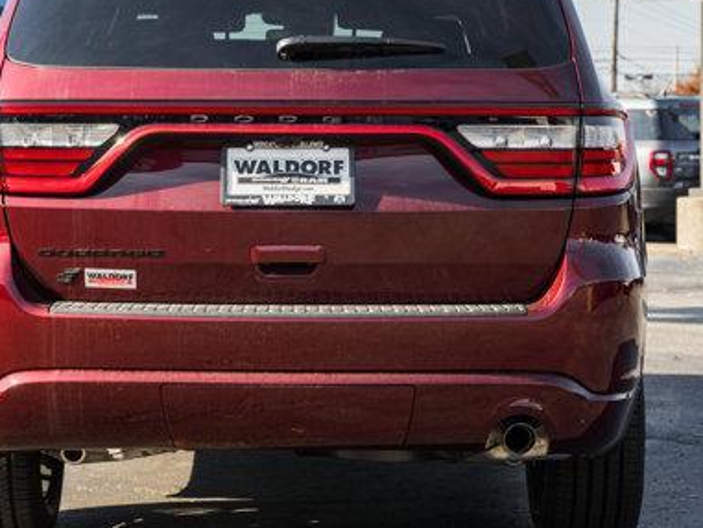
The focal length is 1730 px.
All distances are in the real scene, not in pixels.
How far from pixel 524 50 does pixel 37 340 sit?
1.43m

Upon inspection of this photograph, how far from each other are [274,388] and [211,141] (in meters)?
0.63

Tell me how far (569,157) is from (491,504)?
1.75 meters

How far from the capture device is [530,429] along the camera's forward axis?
170 inches

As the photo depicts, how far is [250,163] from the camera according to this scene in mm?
4251

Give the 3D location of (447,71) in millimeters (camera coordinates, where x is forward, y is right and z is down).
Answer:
(4336, 240, -483)

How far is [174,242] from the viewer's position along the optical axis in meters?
4.21

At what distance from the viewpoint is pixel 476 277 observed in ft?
14.0

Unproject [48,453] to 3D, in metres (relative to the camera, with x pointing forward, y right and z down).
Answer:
(4.56, -0.80, 0.50)

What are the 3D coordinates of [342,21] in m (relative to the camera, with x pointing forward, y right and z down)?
(4.40, -0.02, -0.62)

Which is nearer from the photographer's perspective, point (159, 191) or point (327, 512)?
point (159, 191)

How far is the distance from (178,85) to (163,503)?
192 centimetres

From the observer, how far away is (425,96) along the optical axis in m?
4.29

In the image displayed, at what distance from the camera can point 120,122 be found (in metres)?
4.26

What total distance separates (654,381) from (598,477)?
3.74 meters

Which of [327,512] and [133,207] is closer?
[133,207]

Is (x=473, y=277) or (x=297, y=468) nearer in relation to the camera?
(x=473, y=277)

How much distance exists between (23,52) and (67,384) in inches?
34.2

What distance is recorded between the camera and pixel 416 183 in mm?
4262

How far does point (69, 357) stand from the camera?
4216 millimetres

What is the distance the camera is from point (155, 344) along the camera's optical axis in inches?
165
